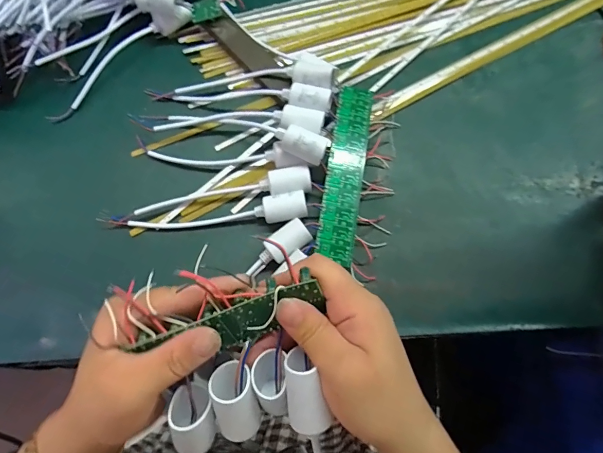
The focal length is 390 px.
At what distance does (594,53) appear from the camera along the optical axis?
0.494 metres

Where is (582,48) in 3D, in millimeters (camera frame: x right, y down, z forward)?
(358, -227, 495)

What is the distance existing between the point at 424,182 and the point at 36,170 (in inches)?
17.02

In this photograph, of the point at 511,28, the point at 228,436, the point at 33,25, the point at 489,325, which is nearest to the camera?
the point at 228,436

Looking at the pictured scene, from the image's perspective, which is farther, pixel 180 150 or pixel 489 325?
pixel 180 150

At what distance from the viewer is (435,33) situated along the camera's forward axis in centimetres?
48.0

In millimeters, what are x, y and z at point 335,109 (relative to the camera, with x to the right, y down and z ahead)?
(38, -130, 433)

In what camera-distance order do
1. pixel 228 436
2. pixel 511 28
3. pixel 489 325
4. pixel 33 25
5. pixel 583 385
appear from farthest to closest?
pixel 583 385 → pixel 511 28 → pixel 33 25 → pixel 489 325 → pixel 228 436

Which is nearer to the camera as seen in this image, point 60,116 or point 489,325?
point 489,325

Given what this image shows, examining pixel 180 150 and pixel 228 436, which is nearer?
pixel 228 436

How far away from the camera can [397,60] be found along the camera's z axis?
47.1cm

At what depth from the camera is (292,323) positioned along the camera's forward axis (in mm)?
223

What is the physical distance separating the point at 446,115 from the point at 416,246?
0.166m

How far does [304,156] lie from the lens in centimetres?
38.7

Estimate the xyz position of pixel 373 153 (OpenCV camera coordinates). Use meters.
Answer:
(0.079, -0.081, 0.428)

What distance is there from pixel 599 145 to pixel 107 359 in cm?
53.5

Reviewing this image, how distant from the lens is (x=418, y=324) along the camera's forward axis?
0.385 m

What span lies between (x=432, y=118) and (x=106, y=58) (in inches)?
15.17

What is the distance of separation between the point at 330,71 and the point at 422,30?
16.1cm

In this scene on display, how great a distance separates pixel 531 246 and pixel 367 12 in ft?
1.110

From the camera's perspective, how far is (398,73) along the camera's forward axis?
465mm

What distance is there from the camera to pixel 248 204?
1.356 ft

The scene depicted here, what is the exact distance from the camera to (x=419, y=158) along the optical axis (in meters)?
0.441
